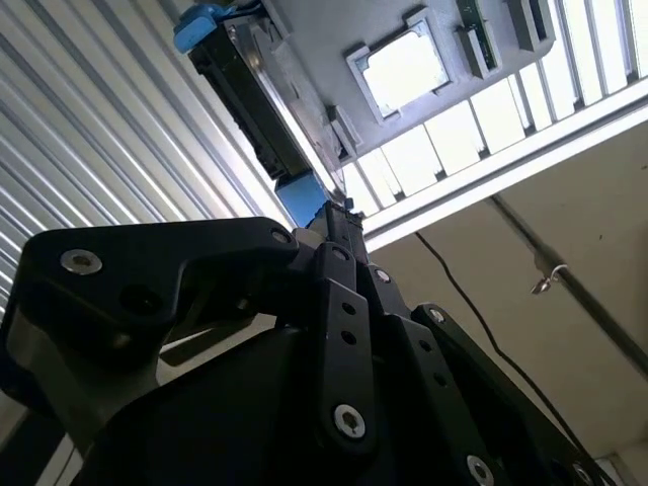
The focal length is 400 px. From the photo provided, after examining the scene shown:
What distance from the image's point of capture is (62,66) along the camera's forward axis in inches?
11.66

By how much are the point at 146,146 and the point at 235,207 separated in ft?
0.290

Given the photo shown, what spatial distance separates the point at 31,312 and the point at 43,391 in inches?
0.54

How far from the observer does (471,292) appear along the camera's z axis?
1.322 metres

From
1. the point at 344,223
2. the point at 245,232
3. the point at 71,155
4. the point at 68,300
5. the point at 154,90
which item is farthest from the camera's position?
the point at 71,155

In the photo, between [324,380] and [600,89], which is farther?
[600,89]

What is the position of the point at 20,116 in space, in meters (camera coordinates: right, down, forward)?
(-0.242, -0.103, 0.315)

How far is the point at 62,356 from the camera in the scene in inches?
2.48

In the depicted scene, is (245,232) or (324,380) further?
(245,232)

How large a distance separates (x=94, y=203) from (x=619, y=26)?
0.444 m

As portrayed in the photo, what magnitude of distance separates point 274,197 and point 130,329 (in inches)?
11.78

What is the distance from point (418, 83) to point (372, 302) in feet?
0.752

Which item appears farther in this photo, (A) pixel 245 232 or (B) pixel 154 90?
(B) pixel 154 90

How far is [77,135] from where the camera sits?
324 mm

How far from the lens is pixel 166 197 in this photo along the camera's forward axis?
1.173 ft

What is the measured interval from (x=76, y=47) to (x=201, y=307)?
296mm

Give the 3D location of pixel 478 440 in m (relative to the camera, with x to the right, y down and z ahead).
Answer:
(0.027, 0.034, 0.069)

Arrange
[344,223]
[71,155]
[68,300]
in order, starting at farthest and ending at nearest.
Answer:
[71,155] > [344,223] > [68,300]

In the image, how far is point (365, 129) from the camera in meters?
0.317

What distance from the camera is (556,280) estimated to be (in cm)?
51.0

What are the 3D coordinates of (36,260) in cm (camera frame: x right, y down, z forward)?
(-4.7, 0.2, 6.4)

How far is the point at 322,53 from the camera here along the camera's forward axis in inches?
11.28

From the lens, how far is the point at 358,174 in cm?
34.7
